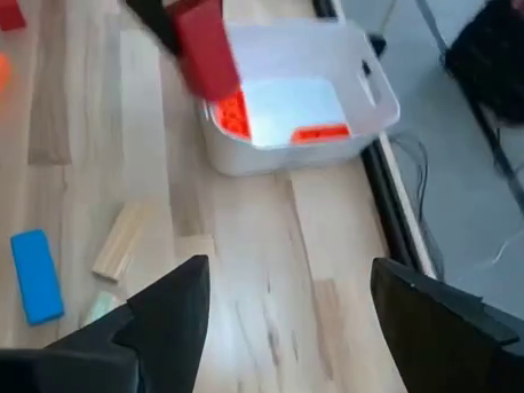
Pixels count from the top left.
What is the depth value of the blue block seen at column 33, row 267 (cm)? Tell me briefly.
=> Maybe 30.7 cm.
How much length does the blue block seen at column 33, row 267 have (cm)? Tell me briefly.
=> Somewhere around 7.9 cm.
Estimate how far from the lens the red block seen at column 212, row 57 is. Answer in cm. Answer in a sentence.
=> The red block seen at column 212, row 57 sits about 23.6 cm away.
